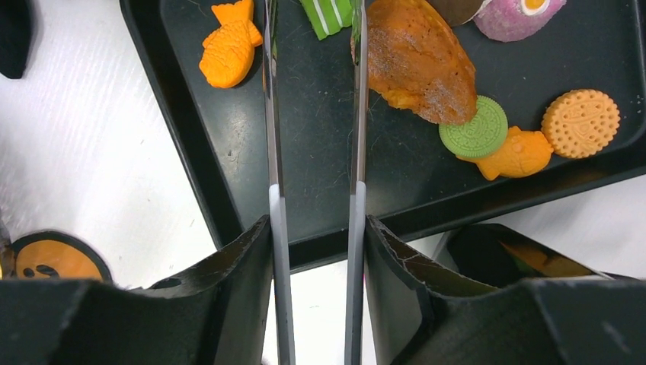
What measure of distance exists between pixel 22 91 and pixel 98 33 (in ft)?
0.249

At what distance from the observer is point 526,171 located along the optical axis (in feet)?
0.755

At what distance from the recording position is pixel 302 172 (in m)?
0.251

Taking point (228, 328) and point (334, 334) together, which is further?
point (334, 334)

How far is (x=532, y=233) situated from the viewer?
257mm

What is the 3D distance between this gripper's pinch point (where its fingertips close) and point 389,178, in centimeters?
11.6

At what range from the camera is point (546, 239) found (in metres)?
0.258

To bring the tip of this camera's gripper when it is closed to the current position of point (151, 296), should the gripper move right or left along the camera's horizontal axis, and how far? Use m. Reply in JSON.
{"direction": "left", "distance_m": 0.020}

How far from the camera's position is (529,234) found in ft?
0.844

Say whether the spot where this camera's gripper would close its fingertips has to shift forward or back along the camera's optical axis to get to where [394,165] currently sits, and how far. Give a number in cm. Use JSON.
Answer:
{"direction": "forward", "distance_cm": 9.9}

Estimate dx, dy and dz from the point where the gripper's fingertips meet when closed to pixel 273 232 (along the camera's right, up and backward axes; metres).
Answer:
(-0.017, -0.002, 0.022)

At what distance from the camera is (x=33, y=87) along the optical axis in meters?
0.245

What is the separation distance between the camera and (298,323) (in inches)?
11.00

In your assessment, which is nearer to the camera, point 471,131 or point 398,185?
point 471,131

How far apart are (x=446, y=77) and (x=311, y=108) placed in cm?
9.4

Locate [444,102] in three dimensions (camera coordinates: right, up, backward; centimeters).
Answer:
(7.9, 5.3, -21.1)

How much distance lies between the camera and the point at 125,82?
9.54 inches

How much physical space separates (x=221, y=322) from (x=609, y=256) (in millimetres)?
318

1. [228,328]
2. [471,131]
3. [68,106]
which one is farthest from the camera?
[68,106]

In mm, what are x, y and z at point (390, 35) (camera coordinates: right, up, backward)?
(41, 88, -194)

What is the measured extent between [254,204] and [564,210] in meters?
0.240

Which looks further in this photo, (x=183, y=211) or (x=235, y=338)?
(x=183, y=211)

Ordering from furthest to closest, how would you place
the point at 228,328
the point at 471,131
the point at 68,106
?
1. the point at 68,106
2. the point at 471,131
3. the point at 228,328

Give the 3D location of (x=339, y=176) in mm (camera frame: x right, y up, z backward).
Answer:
(14, 5, -251)

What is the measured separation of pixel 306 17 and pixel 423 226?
170mm

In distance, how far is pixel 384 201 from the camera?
254 mm

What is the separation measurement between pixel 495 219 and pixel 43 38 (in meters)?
0.363
